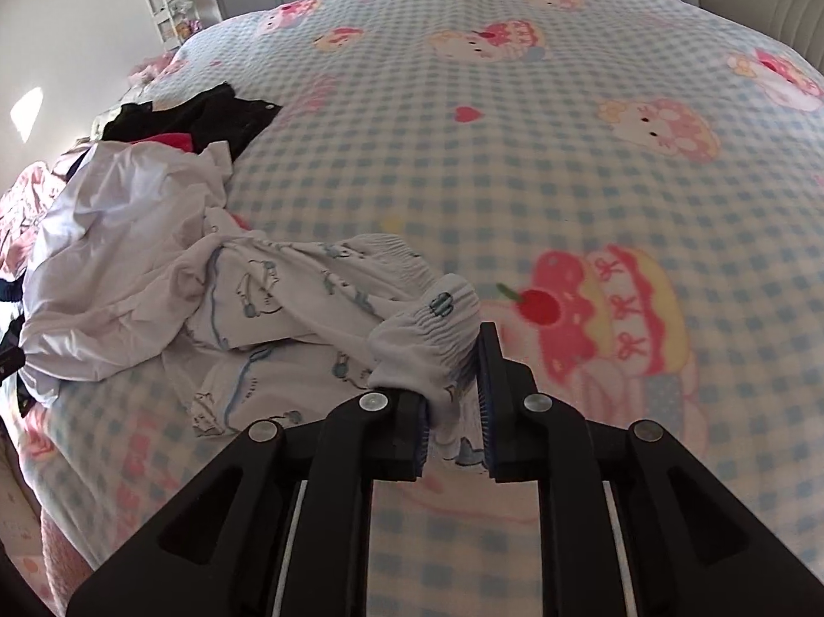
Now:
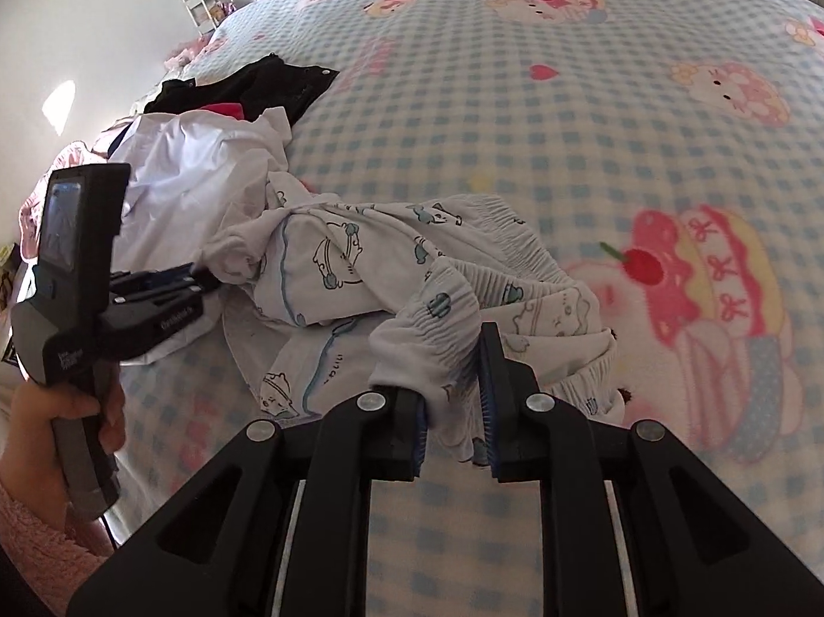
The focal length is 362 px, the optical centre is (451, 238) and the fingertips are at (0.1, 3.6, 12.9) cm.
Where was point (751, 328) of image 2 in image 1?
[649, 366]
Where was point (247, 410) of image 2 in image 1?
[182, 425]
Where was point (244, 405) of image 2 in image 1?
[180, 421]
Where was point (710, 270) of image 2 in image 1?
[612, 309]
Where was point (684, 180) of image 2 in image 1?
[594, 220]
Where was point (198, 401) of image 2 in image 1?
[140, 416]
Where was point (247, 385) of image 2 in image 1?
[181, 402]
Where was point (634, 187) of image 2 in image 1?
[541, 228]
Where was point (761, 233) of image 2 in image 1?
[671, 272]
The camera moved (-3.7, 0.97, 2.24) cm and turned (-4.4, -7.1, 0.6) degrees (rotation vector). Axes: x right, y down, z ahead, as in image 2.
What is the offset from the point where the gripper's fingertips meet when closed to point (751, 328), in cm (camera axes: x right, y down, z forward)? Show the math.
In image 1: (649, 366)
Lens distortion: too large to triangulate
Depth ≈ 17.1 cm
Right of the camera ≈ 19.8 cm
Down from the camera ≈ 5.9 cm
Offset = (right, down, depth) - fingertips = (19.8, 5.9, 17.1) - (0.1, 3.6, 12.9) = (19.7, 2.3, 4.2) cm
Between the fingers? no
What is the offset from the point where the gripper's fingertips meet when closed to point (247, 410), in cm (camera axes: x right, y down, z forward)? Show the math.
In image 1: (182, 425)
Lens distortion: too large to triangulate
Depth ≈ 20.2 cm
Right of the camera ≈ -14.2 cm
Down from the camera ≈ 12.0 cm
Offset = (right, down, depth) - fingertips = (-14.2, 12.0, 20.2) - (0.1, 3.6, 12.9) = (-14.3, 8.4, 7.3) cm
Between the fingers? no
